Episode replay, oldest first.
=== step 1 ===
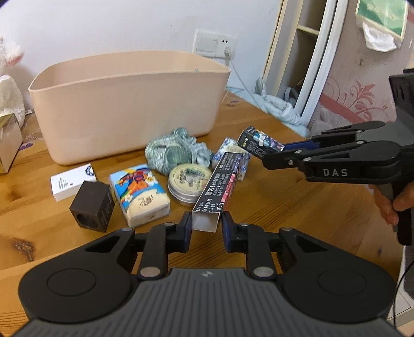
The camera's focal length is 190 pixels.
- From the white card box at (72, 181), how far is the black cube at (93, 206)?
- 0.066 meters
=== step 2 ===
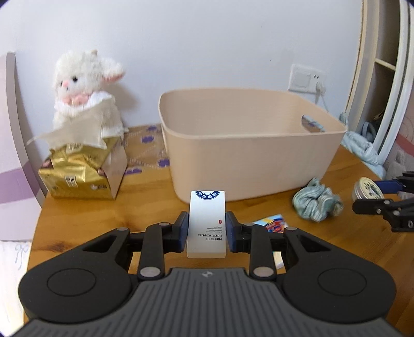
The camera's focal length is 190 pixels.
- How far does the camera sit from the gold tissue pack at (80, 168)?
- 0.242 meters
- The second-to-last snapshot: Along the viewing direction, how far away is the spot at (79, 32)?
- 0.296 meters
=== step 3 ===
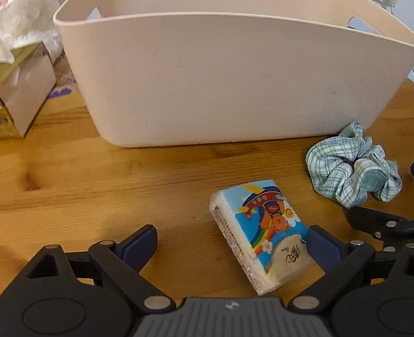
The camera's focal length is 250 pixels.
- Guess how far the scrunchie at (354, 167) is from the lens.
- 0.172 meters
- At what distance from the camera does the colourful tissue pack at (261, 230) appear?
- 0.134 meters
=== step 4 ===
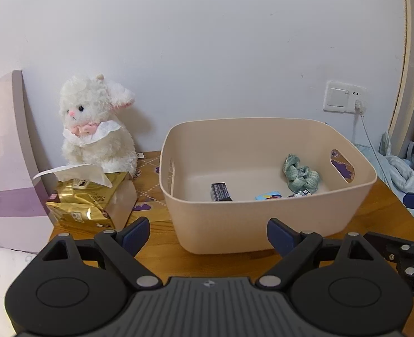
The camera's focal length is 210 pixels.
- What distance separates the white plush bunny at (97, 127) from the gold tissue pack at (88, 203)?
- 0.143 meters
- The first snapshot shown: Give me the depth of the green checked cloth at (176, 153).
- 0.231 meters
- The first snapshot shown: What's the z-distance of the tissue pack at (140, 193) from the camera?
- 0.187 meters
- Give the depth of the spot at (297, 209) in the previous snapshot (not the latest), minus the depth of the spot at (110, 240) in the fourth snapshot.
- 0.095 meters
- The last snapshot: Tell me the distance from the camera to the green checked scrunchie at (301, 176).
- 0.372 meters
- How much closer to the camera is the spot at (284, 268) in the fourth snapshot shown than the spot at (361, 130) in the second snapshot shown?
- 0.701 meters
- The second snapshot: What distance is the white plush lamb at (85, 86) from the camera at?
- 0.283 meters
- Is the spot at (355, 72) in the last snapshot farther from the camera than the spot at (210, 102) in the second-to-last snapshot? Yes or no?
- yes
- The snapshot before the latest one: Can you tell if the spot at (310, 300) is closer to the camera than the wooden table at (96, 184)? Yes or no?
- yes
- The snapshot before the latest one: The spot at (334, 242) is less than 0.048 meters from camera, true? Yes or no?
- no
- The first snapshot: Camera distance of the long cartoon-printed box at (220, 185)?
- 0.170 meters
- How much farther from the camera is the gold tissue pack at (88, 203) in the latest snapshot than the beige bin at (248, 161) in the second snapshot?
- 0.052 meters
